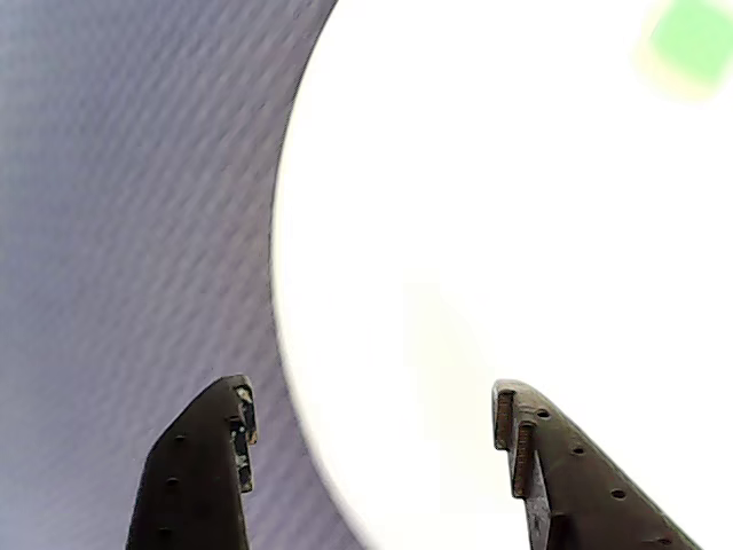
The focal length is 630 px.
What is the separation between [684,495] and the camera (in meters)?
0.188

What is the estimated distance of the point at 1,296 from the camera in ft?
0.771

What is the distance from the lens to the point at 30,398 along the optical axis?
23.8cm

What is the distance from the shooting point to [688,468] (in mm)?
187
